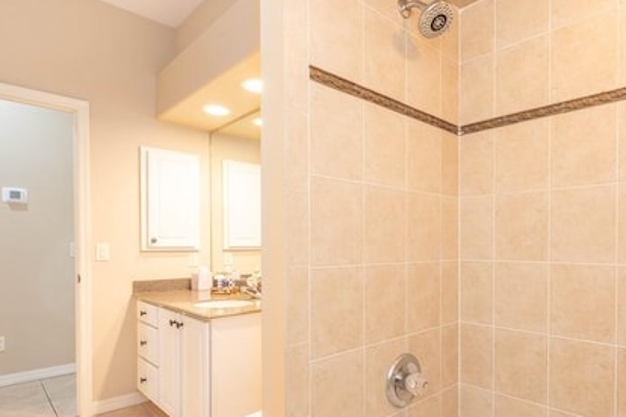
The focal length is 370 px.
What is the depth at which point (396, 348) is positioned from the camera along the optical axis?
122cm

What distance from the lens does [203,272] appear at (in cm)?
295

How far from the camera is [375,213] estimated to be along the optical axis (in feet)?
3.98

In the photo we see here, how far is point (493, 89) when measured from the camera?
1.44m

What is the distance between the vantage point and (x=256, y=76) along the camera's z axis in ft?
7.68

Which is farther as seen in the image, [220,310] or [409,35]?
[220,310]

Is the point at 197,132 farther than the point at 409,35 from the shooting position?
Yes

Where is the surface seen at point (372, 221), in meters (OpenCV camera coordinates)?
(0.21, 0.05, 1.20)

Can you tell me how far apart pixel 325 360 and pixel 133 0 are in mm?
3019

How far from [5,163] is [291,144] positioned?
11.6 feet

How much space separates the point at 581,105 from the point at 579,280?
600 millimetres

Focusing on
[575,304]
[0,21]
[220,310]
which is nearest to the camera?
[575,304]

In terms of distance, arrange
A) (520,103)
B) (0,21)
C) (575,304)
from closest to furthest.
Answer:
(575,304) → (520,103) → (0,21)

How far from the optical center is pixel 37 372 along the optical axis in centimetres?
355

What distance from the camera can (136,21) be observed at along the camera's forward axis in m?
3.23

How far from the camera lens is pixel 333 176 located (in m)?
1.12

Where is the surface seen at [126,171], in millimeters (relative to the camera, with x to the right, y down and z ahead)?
(-1304, -235, 3045)

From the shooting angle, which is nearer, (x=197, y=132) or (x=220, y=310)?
(x=220, y=310)

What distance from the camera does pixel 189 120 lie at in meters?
3.18

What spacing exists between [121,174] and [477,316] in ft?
8.77

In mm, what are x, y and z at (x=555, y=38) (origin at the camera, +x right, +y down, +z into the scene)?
(875, -606, 1271)

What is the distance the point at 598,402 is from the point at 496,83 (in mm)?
1230

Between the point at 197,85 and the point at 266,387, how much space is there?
2.13m
